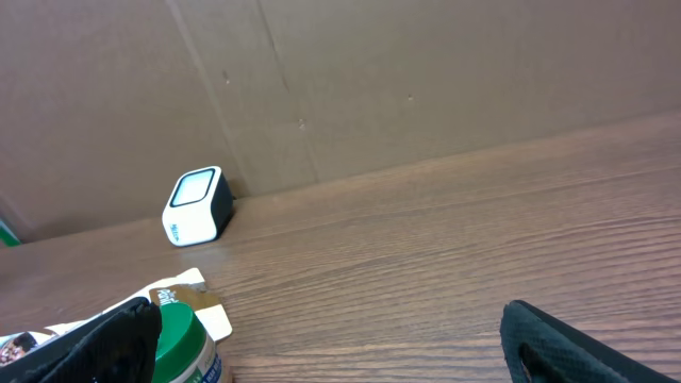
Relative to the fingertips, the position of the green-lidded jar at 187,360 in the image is lower.
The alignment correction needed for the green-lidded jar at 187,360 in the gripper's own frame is 0.11 m left and 0.15 m down.
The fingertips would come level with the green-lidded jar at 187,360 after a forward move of 0.11 m.
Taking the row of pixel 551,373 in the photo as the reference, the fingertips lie above it.
